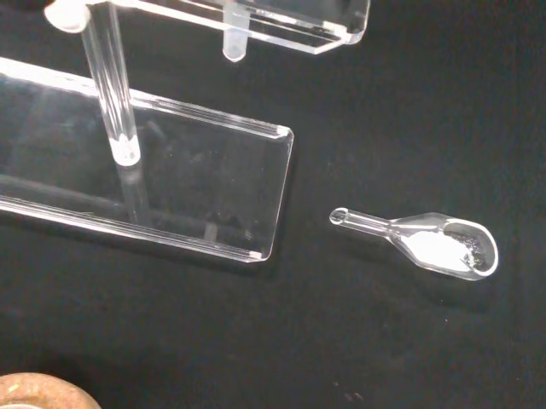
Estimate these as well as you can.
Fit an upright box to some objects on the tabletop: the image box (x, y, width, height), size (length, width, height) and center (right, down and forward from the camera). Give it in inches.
glass weighing funnel: [329, 208, 169, 72], [4.1, 1.2, 1.1], [3.5, 0.8, 12.7] in

